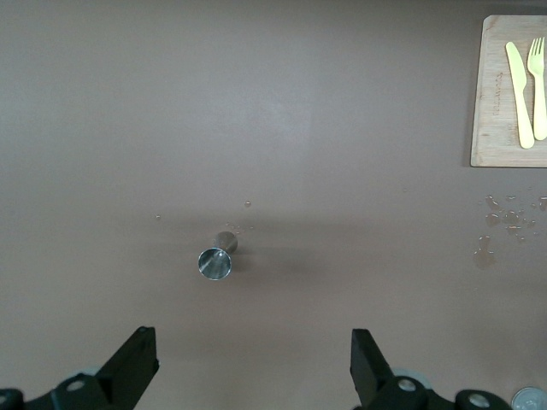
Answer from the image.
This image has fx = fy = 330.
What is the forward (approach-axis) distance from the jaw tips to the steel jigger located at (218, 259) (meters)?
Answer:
0.309 meters
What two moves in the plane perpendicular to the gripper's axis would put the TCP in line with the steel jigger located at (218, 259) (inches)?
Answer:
2.9 inches to the left, then 1.5 inches down
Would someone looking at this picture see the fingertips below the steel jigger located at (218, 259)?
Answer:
yes
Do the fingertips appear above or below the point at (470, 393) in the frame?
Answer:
above
